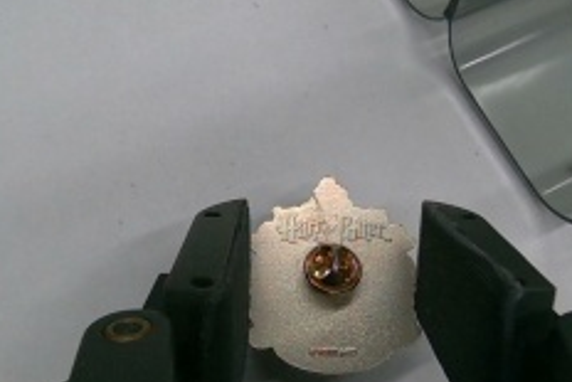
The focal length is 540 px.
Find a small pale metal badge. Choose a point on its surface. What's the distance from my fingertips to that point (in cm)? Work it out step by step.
Where the fingertips would meet: pixel (344, 277), depth ≈ 11.4 cm
Small pale metal badge: pixel (331, 264), depth ≈ 9.7 cm
Ahead = object depth - fingertip depth = 9.7 - 11.4 = -1.7 cm
Right of the fingertips ≈ -0.4 cm
Down from the fingertips ≈ -0.3 cm
Distance = sqrt(ahead^2 + right^2 + down^2) = sqrt((-1.7)^2 + (-0.4)^2 + (-0.3)^2) = 1.8 cm
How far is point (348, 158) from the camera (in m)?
0.129
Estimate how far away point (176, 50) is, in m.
0.136
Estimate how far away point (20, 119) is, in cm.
12.8
